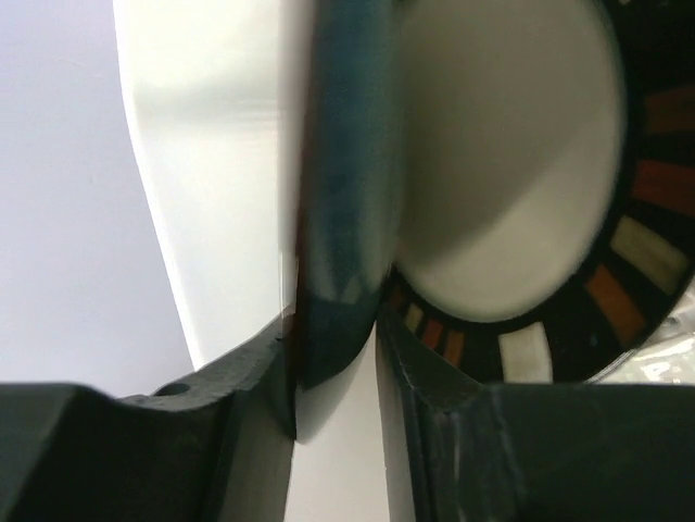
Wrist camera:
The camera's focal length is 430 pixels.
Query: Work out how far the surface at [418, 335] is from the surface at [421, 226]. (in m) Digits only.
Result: 0.058
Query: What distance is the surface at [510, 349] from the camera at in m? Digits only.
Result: 0.173
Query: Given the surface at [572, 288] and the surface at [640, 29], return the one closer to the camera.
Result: surface at [640, 29]
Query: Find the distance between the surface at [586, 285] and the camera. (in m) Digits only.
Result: 0.140
